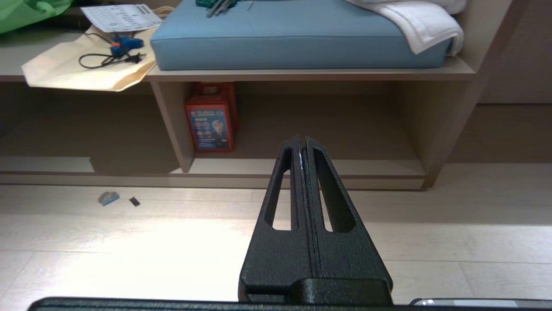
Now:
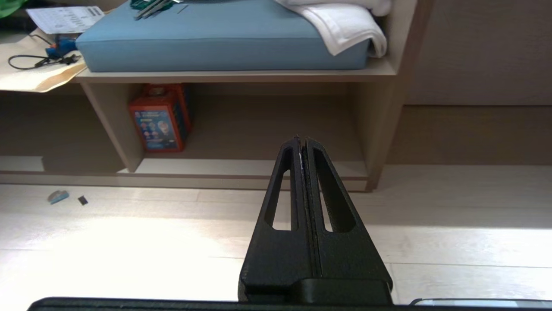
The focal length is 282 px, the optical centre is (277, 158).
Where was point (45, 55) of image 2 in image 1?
[110, 53]
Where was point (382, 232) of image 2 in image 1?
[443, 230]
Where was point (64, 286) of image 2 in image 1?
[132, 288]
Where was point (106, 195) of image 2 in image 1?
[158, 196]
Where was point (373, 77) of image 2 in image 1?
[450, 76]
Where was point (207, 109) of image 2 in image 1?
[249, 108]
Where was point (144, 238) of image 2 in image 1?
[205, 239]
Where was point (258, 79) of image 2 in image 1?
[335, 78]
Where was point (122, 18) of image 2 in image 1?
[192, 15]
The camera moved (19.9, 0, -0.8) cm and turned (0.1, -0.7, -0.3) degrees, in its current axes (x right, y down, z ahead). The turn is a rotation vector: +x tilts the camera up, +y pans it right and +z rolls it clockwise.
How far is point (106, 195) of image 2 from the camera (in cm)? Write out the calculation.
In image 1: (158, 196)
Lens distortion: small
With the camera's turn undone = (158, 196) rotated by (-0.1, 0.7, 0.3) degrees = (162, 196)
Disparity in x = 162 - 106 = 56 px
Pixels from centre = 162 - 277 = -115 px
Depth = (focal length · move right - pixels from centre · move ahead) / disparity = (282 · 19.9 - (-115) · (-0.8)) / 56 = (5611.8 - 92) / 56 = 5519.8 / 56 = 98.6 cm
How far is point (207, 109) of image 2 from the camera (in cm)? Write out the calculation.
In image 1: (249, 108)
Lens distortion: small
With the camera's turn undone = (249, 108) rotated by (-0.1, 0.7, 0.3) degrees = (253, 108)
Disparity in x = 253 - 207 = 46 px
Pixels from centre = 253 - 277 = -24 px
Depth = (focal length · move right - pixels from centre · move ahead) / disparity = (282 · 19.9 - (-24) · (-0.8)) / 46 = (5611.8 - 19.2) / 46 = 5592.6 / 46 = 121.6 cm
